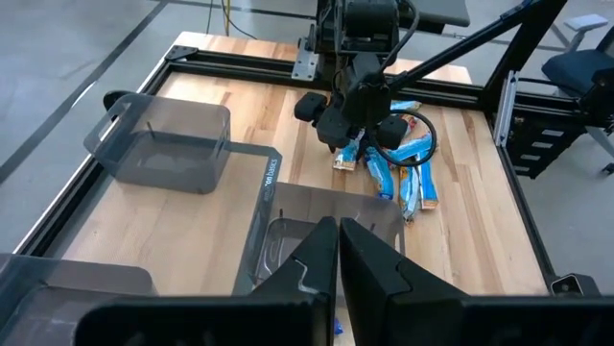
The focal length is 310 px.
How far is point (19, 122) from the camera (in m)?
1.768
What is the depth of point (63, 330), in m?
0.372
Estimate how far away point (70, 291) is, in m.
0.399
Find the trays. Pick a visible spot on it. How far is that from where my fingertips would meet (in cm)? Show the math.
Where the fingertips would meet: at (338, 230), depth ~ 11.0 cm
Trays: at (164, 144), depth ~ 57.1 cm
Forward = object depth - fingertip depth = 57.1 - 11.0 = 46.1 cm
Right of the fingertips ~ -27.8 cm
Down from the fingertips ~ -7.7 cm
Total distance = sqrt(forward**2 + right**2 + down**2) = sqrt(46.1**2 + (-27.8)**2 + (-7.7)**2) = 54.4 cm
